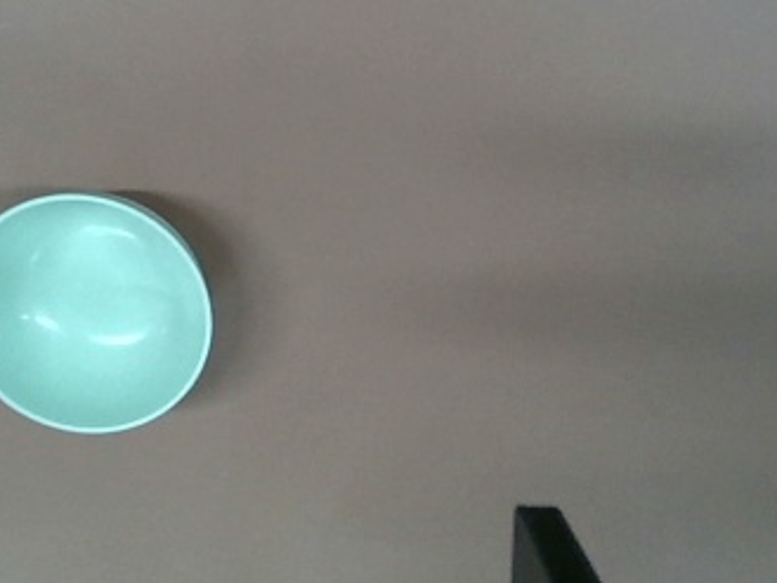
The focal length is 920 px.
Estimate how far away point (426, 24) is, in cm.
47.8
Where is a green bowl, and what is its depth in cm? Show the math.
Location: (83, 312)
Edges: (82, 194), (82, 430)
Apparent size = 430 - 194 = 236 px
Real size ≈ 13.2 cm
Depth = focal length × real size / apparent size = 920 × 13.2 / 236 = 51.5 cm
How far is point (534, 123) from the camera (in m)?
0.491
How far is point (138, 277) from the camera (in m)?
0.519
